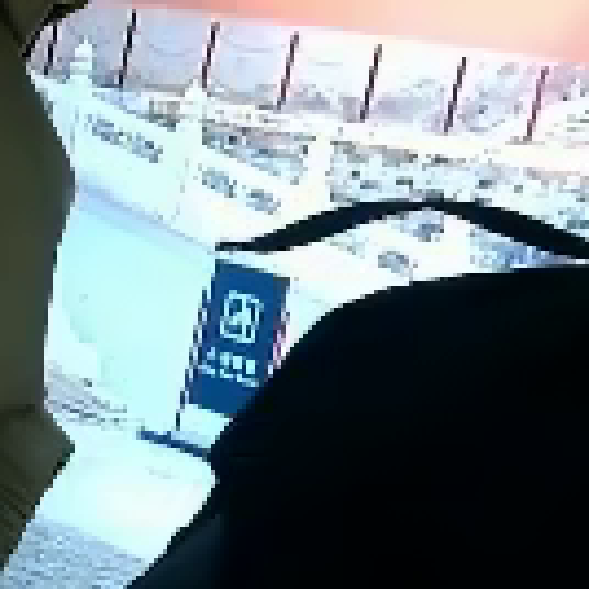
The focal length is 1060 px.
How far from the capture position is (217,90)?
37.9cm

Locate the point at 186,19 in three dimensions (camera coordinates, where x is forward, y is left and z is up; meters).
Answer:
(0.384, 0.039, 0.098)

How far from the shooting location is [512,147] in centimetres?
33.1

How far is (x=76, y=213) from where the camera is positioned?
401 millimetres

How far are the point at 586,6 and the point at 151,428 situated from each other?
0.670 feet

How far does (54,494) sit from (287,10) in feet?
0.66

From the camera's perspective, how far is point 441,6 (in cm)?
34.1

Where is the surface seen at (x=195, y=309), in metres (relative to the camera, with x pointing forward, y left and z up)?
(0.380, 0.036, -0.006)

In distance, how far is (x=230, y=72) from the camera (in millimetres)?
376

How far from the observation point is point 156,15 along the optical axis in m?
0.39

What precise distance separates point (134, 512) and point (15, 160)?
0.14 metres

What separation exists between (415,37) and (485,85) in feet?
0.09

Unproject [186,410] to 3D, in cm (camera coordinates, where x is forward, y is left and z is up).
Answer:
(38.1, 3.9, -4.2)

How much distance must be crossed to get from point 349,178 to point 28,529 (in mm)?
192

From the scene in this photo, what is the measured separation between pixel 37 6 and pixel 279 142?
10.3 cm

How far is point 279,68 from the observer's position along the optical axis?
0.37 m

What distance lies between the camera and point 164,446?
1.266ft

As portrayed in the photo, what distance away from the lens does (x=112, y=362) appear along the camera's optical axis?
0.40 meters
